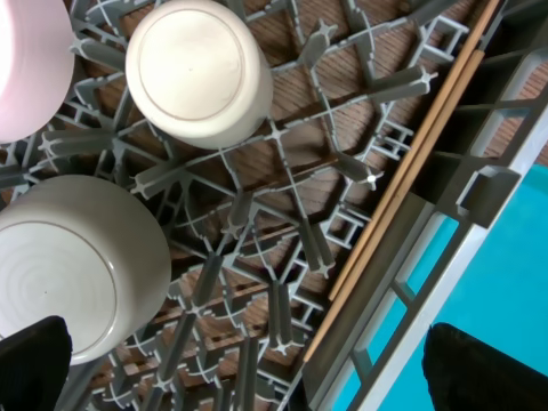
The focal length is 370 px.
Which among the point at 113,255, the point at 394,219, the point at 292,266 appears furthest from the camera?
the point at 292,266

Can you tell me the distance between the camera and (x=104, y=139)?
23.7cm

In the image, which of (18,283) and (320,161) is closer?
(18,283)

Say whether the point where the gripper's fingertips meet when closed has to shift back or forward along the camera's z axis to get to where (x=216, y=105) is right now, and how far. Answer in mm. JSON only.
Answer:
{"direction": "forward", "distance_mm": 61}

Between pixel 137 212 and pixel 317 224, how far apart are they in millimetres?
125

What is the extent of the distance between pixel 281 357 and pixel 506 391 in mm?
256

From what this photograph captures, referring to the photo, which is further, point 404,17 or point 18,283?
point 404,17

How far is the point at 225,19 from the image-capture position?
0.147 metres

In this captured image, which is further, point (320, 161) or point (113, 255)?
point (320, 161)

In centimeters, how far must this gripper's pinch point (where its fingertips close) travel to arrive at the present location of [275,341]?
13.4

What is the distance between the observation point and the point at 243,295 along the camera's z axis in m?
0.283

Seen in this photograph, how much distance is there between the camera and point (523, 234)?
290 millimetres

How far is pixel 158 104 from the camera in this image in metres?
0.154

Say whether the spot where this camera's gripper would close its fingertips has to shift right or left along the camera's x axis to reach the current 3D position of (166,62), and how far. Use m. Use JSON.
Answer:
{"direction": "left", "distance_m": 0.037}

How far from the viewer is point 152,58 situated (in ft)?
0.488

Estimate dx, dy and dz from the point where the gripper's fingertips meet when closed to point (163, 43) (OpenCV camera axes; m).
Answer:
(-0.037, -0.100, 0.053)

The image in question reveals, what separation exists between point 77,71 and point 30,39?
0.058m

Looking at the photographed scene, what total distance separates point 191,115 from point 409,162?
0.521 feet

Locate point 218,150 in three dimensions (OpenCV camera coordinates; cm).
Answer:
(-3.8, -3.7, 25.0)

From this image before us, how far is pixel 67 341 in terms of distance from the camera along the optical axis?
93 mm

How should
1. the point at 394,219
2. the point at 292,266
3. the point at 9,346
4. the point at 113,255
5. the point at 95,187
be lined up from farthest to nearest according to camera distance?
the point at 292,266, the point at 394,219, the point at 95,187, the point at 113,255, the point at 9,346

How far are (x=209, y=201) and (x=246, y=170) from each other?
0.116 feet

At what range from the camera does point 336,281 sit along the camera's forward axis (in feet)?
0.935

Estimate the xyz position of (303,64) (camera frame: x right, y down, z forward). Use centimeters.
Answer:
(1.9, -9.5, 25.2)

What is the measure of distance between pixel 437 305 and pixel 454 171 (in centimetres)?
7.7

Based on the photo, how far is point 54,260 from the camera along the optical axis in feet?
0.627

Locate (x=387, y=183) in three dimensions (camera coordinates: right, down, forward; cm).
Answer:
(8.1, -1.6, 27.1)
